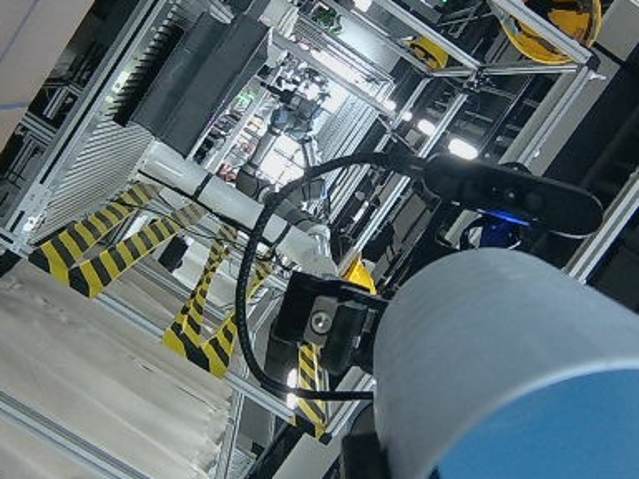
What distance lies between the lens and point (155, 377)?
305.4cm

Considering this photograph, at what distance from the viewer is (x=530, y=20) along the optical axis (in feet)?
5.66

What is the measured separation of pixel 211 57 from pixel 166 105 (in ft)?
0.56

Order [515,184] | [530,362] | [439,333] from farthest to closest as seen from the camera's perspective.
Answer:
[515,184] → [439,333] → [530,362]

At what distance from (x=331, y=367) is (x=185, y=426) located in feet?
9.12

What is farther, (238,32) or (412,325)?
(238,32)

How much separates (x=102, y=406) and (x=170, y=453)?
28.8cm

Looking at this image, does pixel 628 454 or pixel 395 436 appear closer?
pixel 395 436

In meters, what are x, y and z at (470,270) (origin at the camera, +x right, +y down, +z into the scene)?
(0.035, 0.007, 0.179)

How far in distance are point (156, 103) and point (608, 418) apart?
189.4cm

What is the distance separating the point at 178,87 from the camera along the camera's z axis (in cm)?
196.4

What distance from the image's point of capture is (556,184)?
14.42 inches

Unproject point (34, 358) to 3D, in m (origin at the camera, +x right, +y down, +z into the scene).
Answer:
(-0.988, 0.413, 2.695)

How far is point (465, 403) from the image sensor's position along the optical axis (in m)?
0.12

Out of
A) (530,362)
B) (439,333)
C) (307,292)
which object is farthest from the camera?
(307,292)

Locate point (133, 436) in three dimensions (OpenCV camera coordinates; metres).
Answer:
(-0.641, 0.680, 2.695)

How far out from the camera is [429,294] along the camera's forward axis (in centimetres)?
17.7

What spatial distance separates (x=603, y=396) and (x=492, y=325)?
5.0cm

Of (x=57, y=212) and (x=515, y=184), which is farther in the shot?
(x=57, y=212)

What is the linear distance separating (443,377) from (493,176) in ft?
0.81

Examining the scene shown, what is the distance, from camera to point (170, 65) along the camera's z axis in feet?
6.39

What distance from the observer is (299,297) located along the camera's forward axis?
0.935 feet

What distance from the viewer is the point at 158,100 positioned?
6.444 feet
